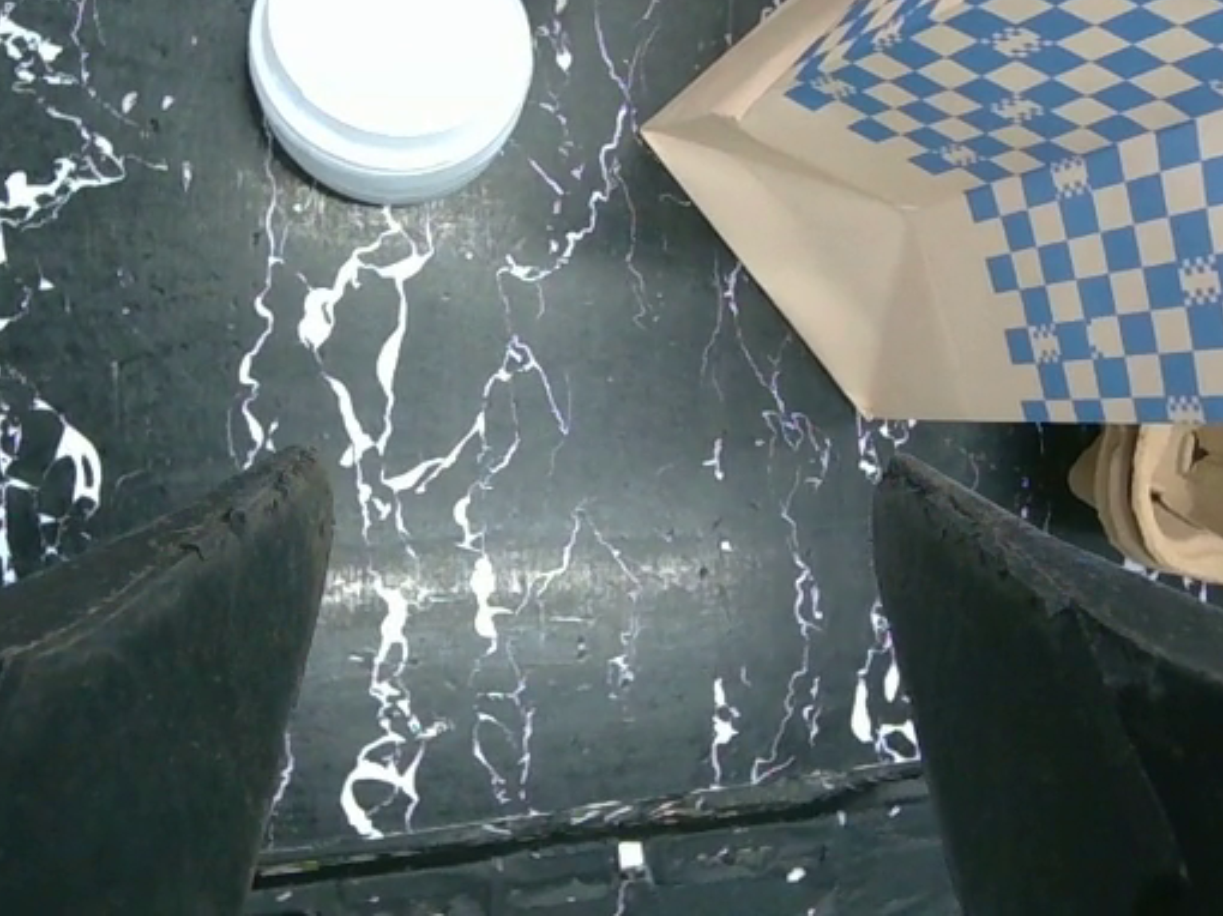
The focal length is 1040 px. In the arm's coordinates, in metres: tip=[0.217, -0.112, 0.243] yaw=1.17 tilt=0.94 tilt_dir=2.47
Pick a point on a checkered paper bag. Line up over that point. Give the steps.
Checkered paper bag: pixel (1173, 147)
Going straight down, the gripper lands at: (381, 409)
Gap right in the picture ≈ 0.173 m
Gap up in the picture ≈ 0.071 m
Picture right, in the arm's axes = (cos(yaw), sin(yaw)) = (cos(1.17), sin(1.17)) = (0.390, 0.921)
Picture up, in the arm's axes = (-sin(yaw), cos(yaw)) = (-0.921, 0.390)
Move = gap right · picture right + gap up · picture up = 0.173 · (0.390, 0.921) + 0.071 · (-0.921, 0.390) = (0.002, 0.187) m
Goal = tip + move = (0.217, -0.112) + (0.002, 0.187) = (0.219, 0.075) m
Length of the move = √(0.002² + 0.187²) = 0.187 m
Already lined up (within 0.02 m)? 0.187 ≥ 0.02, so no
